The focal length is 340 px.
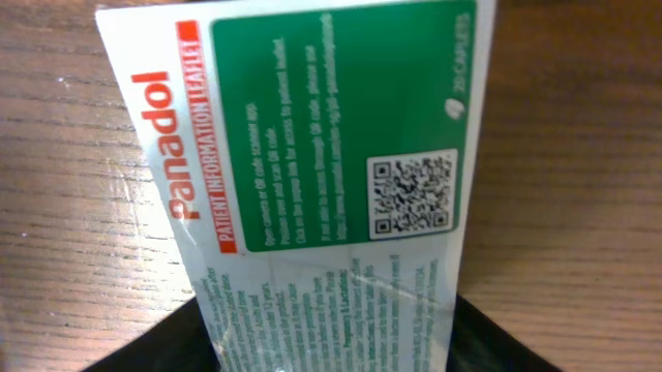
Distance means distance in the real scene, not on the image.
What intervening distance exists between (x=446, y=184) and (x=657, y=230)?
0.077 meters

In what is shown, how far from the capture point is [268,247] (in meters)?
0.054

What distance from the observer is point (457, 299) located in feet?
0.262

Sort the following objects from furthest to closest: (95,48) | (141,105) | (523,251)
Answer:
1. (523,251)
2. (95,48)
3. (141,105)

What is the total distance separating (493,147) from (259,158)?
0.056 m

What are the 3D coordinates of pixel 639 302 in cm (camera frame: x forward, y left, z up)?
(9.6, -9.0, -3.4)

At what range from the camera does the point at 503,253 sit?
0.294 feet

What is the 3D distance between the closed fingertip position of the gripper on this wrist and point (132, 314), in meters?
0.060

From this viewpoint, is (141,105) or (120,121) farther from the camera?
(120,121)

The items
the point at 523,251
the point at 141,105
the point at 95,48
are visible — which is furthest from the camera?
the point at 523,251

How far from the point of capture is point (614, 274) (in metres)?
0.092

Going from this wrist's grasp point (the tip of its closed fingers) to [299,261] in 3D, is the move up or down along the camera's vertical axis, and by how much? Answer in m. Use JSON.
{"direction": "up", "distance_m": 0.022}

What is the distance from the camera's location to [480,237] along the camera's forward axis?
3.44 inches

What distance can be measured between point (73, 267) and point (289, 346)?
0.236ft

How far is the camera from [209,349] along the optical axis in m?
0.068

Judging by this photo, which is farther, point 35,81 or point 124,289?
point 124,289

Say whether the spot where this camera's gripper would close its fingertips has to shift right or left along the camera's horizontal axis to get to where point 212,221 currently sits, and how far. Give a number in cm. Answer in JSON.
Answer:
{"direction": "left", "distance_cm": 1.8}

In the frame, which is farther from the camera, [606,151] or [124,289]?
[124,289]

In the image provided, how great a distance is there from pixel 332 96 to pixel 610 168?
0.075m

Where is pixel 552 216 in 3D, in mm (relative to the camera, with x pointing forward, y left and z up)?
(84, -57, -8)

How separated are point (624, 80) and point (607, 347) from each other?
0.084m

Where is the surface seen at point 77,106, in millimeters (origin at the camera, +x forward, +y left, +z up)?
(74, 56, 17)

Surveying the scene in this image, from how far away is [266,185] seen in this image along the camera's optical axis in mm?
50

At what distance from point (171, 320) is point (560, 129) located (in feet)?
0.307

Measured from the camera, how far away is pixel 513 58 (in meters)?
0.068

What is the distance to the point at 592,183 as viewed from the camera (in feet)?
0.263

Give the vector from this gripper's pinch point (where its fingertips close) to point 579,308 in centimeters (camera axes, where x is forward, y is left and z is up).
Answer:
(0.3, -7.4, -0.2)
